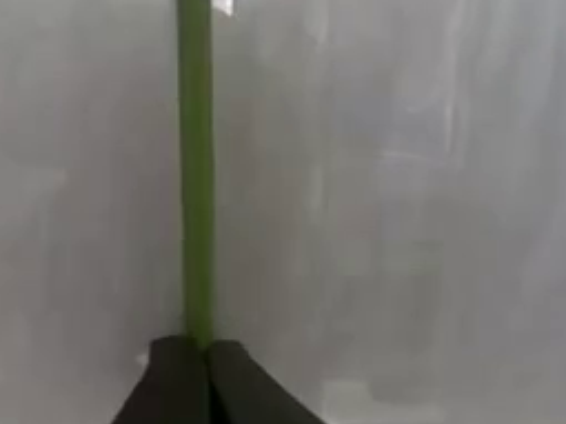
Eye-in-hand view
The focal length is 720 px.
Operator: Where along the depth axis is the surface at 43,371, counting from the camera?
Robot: About 87mm
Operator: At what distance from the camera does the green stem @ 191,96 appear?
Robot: About 86mm
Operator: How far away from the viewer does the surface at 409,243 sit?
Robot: About 95mm
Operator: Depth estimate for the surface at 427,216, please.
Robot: About 95mm
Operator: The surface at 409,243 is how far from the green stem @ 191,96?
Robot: About 33mm
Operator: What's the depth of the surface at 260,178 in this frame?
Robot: About 90mm
